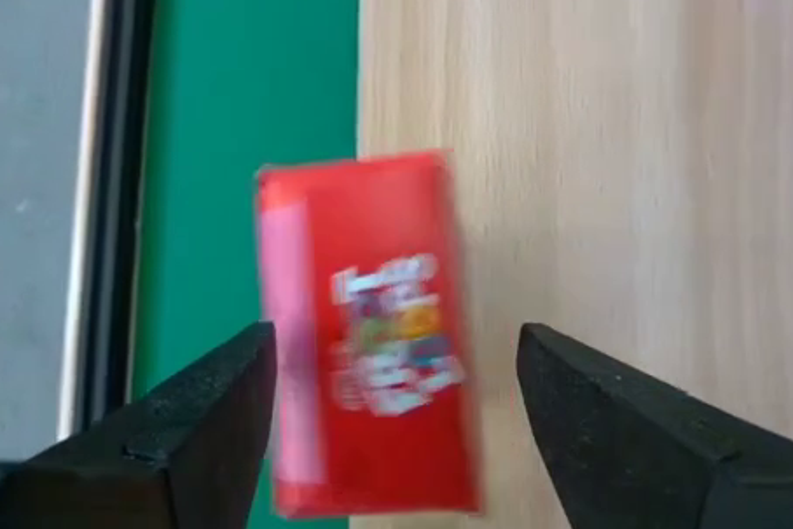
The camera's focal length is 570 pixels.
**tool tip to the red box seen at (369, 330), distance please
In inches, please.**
0.3 inches

